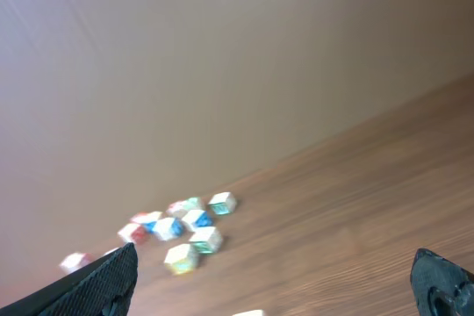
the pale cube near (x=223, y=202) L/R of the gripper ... Left.
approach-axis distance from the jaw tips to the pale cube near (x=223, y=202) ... 0.373 m.
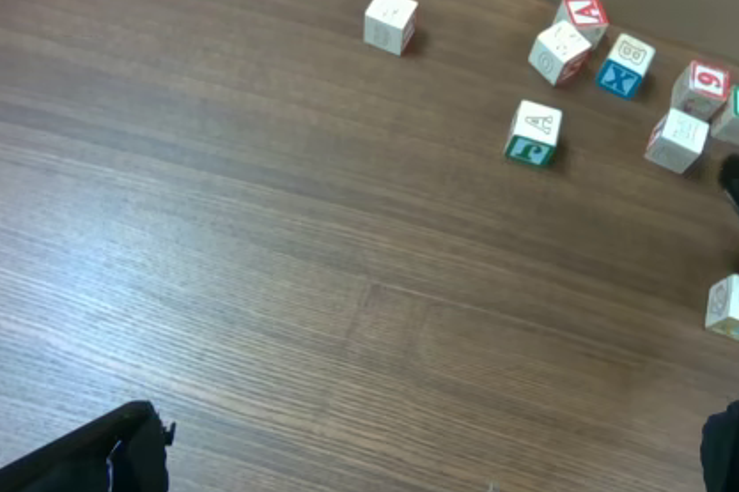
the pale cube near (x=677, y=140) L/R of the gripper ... Right.
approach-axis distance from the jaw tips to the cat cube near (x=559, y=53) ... 0.366 m.
